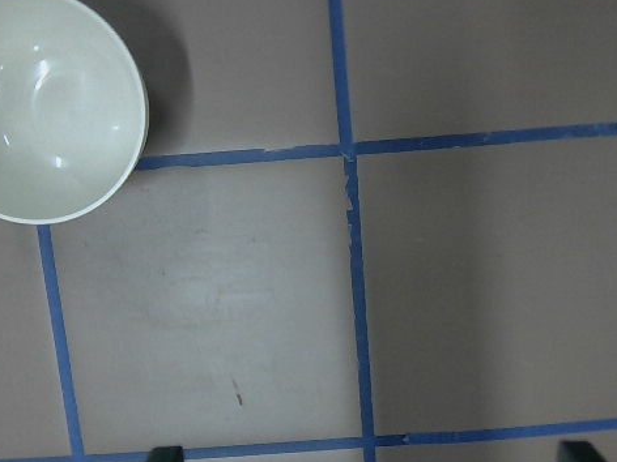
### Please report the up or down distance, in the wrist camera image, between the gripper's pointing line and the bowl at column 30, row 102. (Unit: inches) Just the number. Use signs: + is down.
-4.9

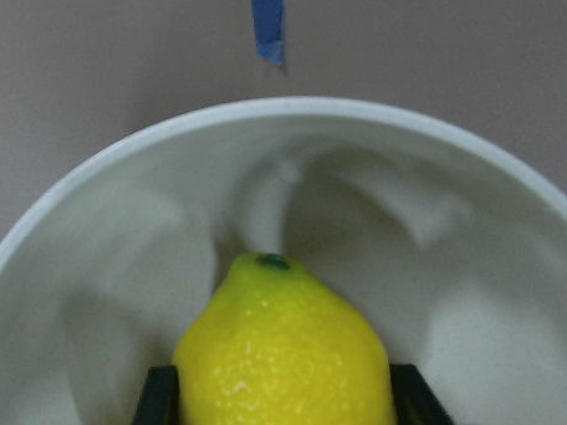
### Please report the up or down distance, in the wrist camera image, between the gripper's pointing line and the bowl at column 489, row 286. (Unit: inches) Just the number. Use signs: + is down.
-1.2

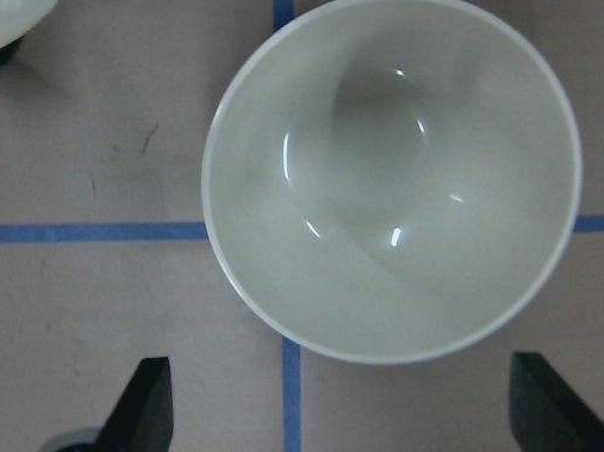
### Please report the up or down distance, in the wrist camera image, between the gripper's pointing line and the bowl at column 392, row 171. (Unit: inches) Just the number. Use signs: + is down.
-1.6

